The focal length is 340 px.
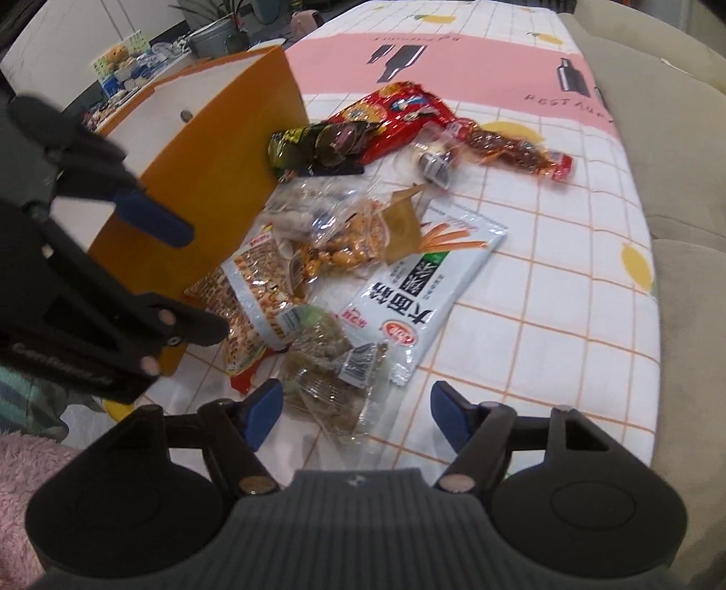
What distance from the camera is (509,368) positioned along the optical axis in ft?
0.627

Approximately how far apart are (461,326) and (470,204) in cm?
11.0

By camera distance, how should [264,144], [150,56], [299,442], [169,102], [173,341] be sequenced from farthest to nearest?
[150,56], [169,102], [264,144], [299,442], [173,341]

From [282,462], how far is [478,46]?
0.640 m

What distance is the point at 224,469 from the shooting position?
0.198 feet

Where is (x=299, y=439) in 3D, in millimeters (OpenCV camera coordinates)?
(-36, 82, 196)

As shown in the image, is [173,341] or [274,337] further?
[274,337]

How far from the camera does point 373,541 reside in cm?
4.2

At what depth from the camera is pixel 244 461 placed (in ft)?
0.209

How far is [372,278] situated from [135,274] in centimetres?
15.9

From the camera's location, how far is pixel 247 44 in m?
1.437

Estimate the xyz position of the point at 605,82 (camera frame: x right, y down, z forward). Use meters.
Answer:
(0.394, -0.356, 0.343)

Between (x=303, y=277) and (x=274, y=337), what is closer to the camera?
(x=274, y=337)

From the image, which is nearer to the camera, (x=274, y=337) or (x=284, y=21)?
(x=274, y=337)

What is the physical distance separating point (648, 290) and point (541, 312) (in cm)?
10.1

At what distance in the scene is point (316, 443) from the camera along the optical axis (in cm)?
19.3

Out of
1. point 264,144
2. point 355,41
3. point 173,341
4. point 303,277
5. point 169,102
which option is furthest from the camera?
point 355,41

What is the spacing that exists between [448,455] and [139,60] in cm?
208.8

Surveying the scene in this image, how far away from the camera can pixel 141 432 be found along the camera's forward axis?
0.230 ft

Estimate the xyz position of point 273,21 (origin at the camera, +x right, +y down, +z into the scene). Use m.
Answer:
(-0.713, -2.404, 2.058)

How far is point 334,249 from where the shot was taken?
0.770 feet

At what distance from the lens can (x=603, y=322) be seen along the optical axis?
0.188 meters

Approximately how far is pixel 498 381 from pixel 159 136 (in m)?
0.478
